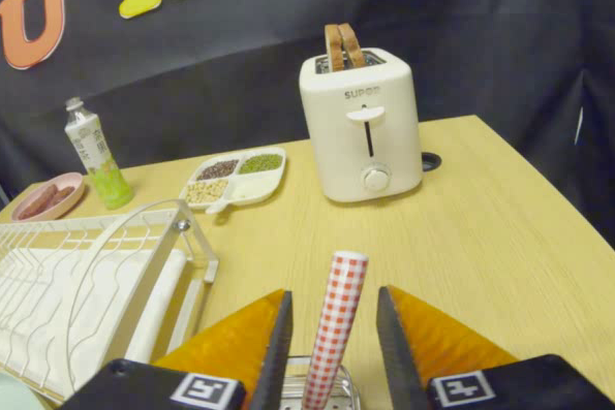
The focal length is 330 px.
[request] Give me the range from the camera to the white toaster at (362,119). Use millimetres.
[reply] 316 mm
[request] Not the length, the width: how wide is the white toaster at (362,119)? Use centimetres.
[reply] 11.1 cm
